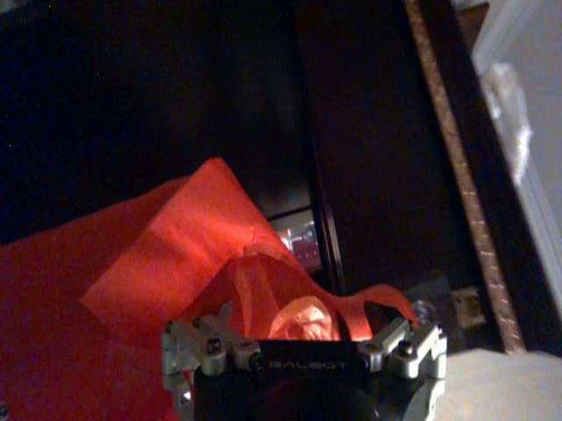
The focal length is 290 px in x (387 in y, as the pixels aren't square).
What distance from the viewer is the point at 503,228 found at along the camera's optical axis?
0.277 metres

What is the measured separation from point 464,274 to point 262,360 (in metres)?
0.252

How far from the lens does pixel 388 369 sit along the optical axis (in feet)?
0.428

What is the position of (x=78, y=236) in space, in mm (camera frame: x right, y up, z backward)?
(-214, -18, -295)

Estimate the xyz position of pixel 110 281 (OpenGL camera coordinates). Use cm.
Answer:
(-13.8, -4.0, -22.5)

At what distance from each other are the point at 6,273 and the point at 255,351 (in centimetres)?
30.8

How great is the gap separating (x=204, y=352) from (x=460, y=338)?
252mm

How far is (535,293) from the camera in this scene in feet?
0.867

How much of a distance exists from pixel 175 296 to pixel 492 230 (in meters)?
0.304

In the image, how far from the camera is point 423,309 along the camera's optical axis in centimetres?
27.9

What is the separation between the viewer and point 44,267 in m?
0.285

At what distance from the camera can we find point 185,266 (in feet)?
0.806

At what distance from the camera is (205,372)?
0.395 feet

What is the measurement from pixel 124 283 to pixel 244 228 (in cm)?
10.4

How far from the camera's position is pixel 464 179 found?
297 mm

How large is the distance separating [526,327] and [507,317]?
0.018 metres

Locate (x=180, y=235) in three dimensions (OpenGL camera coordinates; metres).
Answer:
(-0.088, -0.014, -0.242)

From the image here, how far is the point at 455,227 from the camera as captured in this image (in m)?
0.303
